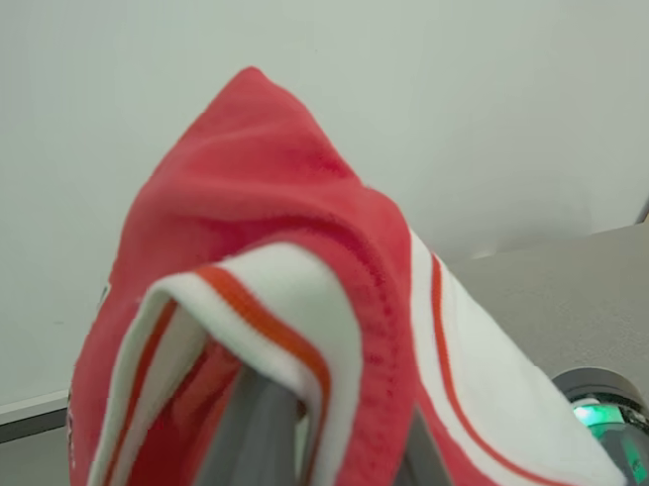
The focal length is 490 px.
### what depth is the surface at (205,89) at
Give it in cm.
61.6 centimetres

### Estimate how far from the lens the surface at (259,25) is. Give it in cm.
61.7 centimetres

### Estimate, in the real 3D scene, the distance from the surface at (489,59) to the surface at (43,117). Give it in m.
0.749 metres

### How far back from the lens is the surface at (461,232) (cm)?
109.6 centimetres

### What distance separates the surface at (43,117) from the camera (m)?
0.521 metres

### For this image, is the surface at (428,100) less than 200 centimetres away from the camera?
yes

